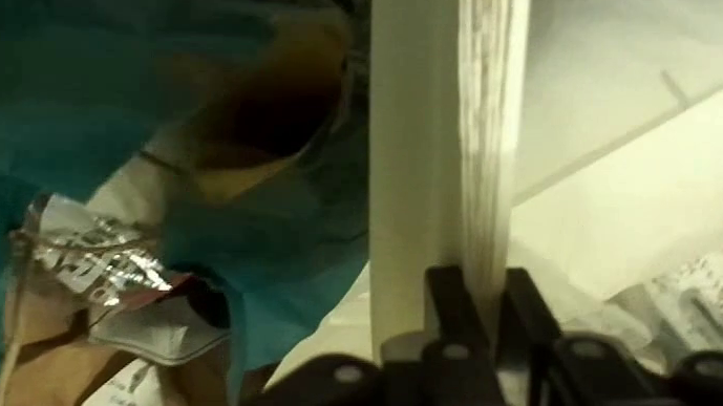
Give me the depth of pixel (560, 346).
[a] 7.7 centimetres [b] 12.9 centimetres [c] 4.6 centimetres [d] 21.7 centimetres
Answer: b
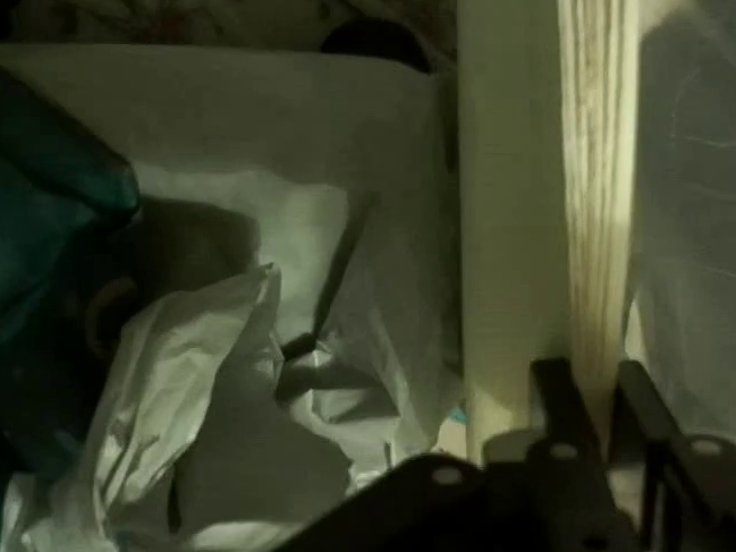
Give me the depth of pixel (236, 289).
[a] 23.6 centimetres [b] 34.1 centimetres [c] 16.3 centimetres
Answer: a
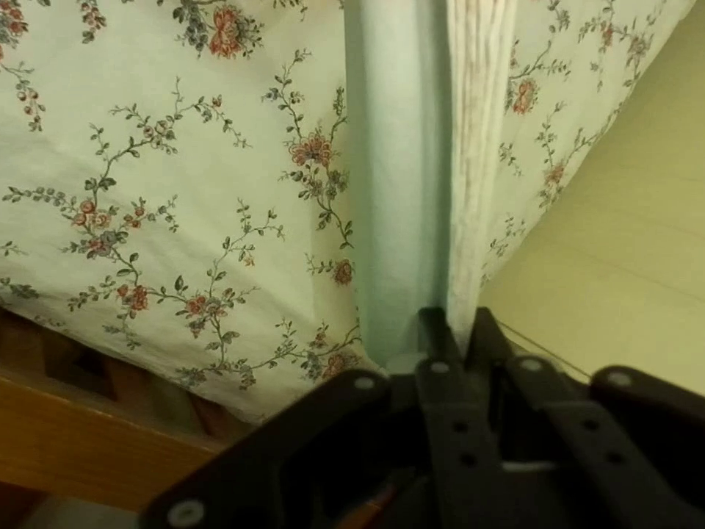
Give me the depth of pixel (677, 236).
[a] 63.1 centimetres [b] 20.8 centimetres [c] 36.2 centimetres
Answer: a
